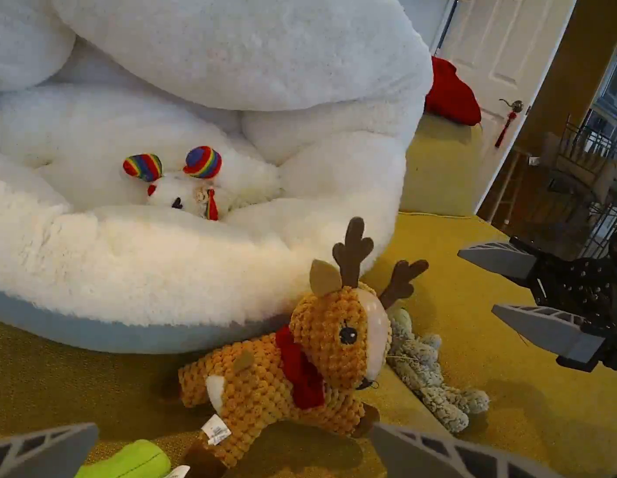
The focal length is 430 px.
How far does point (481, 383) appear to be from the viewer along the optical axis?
46.3cm

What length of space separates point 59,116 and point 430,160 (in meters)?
0.709

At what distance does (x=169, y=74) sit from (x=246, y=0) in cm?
9.3

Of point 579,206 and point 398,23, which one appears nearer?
point 398,23

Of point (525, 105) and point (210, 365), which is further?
point (525, 105)

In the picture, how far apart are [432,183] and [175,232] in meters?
0.745

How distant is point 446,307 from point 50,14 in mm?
532

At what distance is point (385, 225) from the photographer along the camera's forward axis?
41.6 centimetres

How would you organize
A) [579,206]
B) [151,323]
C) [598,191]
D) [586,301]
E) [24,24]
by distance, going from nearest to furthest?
[151,323] < [24,24] < [586,301] < [598,191] < [579,206]

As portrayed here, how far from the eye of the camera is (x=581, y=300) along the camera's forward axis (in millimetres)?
357

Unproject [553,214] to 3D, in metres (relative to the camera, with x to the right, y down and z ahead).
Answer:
(2.036, -0.230, 3.669)

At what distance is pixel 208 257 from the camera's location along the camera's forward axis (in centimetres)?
28.3

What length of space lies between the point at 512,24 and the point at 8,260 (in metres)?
2.929

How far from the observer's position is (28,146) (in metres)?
0.381

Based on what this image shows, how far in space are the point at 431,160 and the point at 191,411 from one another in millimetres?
760

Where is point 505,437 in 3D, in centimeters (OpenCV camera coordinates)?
(20.1, 19.1, 40.8)

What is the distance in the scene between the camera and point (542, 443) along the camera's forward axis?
0.410 meters

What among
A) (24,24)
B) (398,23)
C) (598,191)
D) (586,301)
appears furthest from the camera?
(598,191)

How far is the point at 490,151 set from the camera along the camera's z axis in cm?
271.0

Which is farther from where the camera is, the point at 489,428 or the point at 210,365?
the point at 489,428

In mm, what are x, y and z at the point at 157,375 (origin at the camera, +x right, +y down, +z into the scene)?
(-115, 104, 308)

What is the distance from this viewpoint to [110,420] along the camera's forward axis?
25.9 cm

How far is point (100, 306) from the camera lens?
0.771 ft
